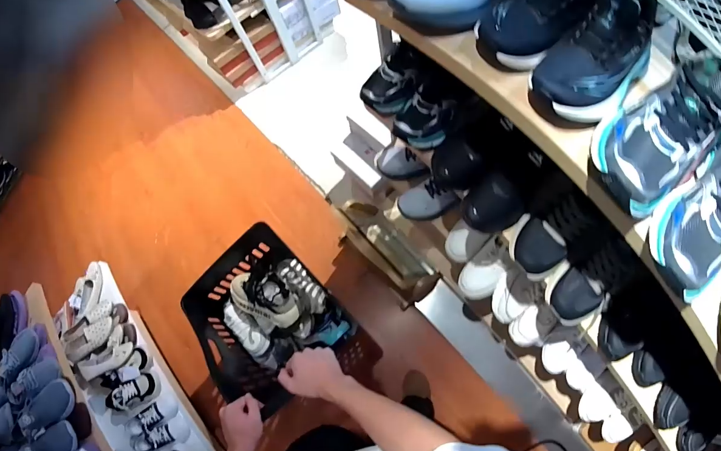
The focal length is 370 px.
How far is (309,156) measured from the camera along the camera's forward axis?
1488 mm

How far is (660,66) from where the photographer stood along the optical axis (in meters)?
0.379

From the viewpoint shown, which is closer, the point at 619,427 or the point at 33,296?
the point at 619,427

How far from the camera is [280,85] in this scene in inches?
64.38

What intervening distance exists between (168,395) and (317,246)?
75.0 cm

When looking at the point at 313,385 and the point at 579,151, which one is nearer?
the point at 579,151

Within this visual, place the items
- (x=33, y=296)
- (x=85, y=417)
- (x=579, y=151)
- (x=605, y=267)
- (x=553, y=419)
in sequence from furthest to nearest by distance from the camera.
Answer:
(x=553, y=419)
(x=33, y=296)
(x=85, y=417)
(x=605, y=267)
(x=579, y=151)

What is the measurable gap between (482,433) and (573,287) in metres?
0.829

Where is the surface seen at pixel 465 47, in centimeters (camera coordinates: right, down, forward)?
(13.1, -22.6, 41.8)

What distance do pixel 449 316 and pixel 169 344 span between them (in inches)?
42.93

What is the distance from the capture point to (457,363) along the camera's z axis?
120.3 cm

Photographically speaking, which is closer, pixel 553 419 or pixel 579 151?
pixel 579 151

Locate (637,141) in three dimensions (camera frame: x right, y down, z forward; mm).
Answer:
(273, -90, 289)

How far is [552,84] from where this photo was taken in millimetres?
330

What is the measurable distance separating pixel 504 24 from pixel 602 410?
2.871ft

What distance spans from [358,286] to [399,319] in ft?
0.661

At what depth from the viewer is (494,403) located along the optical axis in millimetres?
1130

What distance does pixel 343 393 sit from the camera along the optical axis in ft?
1.607

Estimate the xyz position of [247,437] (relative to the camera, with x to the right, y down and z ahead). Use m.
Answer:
(-0.181, 0.332, 0.501)

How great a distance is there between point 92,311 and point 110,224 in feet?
2.325

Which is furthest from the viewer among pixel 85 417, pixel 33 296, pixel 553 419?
pixel 553 419

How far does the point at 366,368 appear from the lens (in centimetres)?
127.5

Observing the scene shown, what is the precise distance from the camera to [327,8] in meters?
1.508
